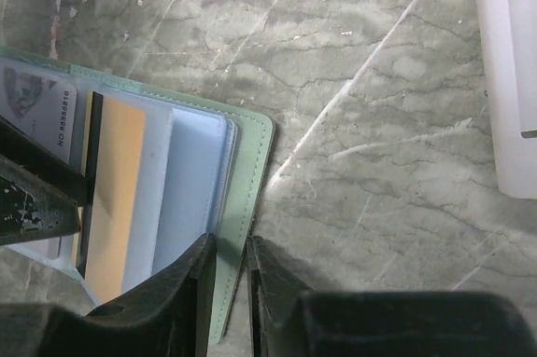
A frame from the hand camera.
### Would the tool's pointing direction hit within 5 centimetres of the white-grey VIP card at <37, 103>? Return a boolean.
false

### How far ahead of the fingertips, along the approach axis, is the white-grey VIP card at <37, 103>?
5.6 centimetres

